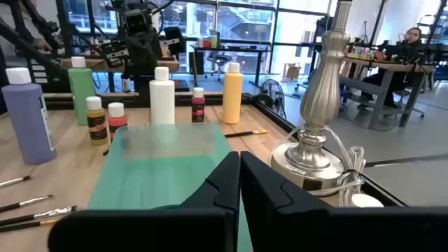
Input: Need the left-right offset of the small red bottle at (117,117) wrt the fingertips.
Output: Looks like 207 millimeters to the left.
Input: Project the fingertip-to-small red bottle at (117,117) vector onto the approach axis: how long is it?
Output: Approximately 301 millimeters.
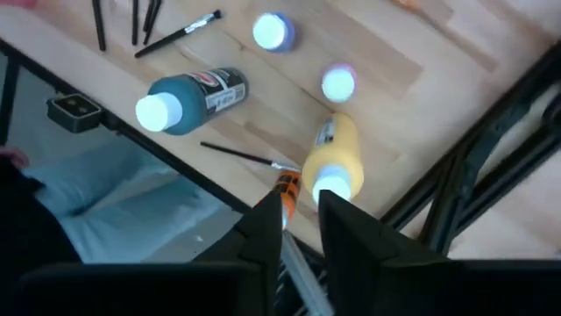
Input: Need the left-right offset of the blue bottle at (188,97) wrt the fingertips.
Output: Looks like 84 millimeters to the left.
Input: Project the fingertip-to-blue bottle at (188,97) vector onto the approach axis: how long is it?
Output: Approximately 136 millimeters.
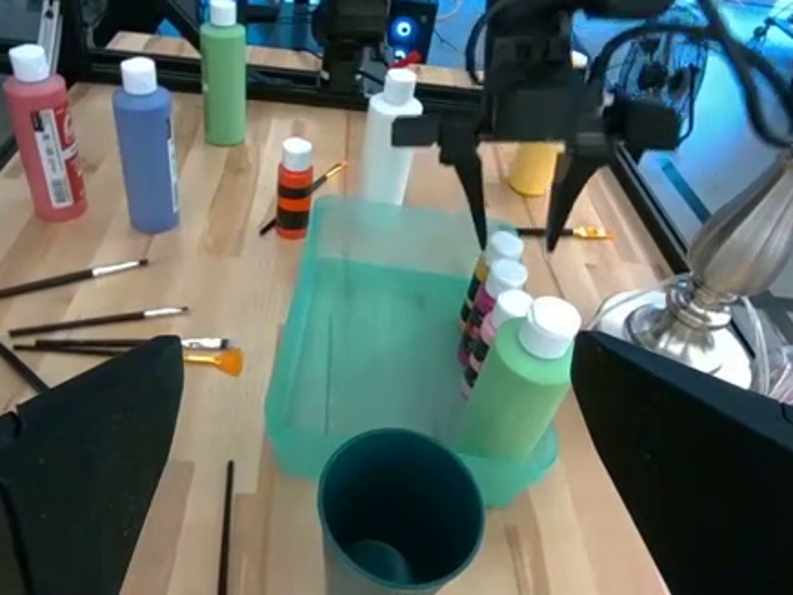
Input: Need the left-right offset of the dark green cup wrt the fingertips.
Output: Looks like 26 millimeters to the right.
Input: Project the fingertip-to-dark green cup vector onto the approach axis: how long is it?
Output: Approximately 177 millimeters.
